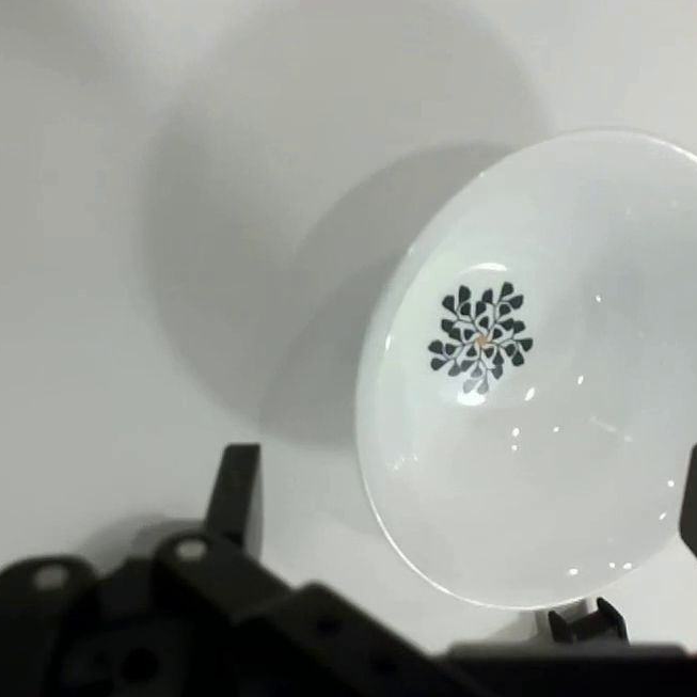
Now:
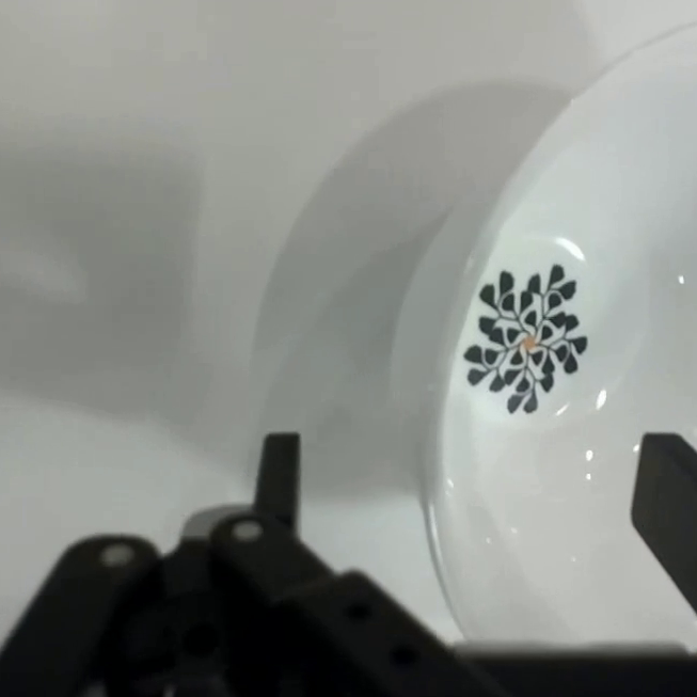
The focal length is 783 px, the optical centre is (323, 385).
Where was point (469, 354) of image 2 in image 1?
[431, 347]
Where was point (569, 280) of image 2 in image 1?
[517, 294]
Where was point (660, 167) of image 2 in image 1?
[573, 216]
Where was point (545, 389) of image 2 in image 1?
[496, 376]
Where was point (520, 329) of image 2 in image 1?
[475, 330]
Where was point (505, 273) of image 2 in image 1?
[463, 287]
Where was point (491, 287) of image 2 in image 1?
[451, 297]
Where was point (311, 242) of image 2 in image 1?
[309, 261]
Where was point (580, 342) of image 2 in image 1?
[526, 342]
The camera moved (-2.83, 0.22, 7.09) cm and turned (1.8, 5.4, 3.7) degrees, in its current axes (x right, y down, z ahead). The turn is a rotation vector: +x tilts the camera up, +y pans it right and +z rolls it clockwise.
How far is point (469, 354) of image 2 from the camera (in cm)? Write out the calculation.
Match in image 1: (431, 347)
Lens distortion: small
With the camera's turn undone = (431, 347) rotated by (-1.8, -5.4, -3.7) degrees = (355, 367)
Parallax in x = 355 − 469 = -114 px
Pixels from centre = 355 − 323 = 32 px
Depth = (focal length × move right − pixels from centre × move ahead) / parallax = (783 × (-2.83) − 32 × 7.09) / (-114) = (-2215.89 − 226.88) / (-114) = -2442.77 / (-114) = 21.4 cm
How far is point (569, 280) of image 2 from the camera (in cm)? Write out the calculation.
Match in image 1: (517, 294)
Lens distortion: small
With the camera's turn undone = (517, 294) rotated by (-1.8, -5.4, -3.7) degrees = (434, 311)
Parallax in x = 434 − 569 = -135 px
Pixels from centre = 434 − 323 = 111 px
Depth = (focal length × move right − pixels from centre × move ahead) / parallax = (783 × (-2.83) − 111 × 7.09) / (-135) = (-2215.89 − 786.99) / (-135) = -3002.88 / (-135) = 22.2 cm
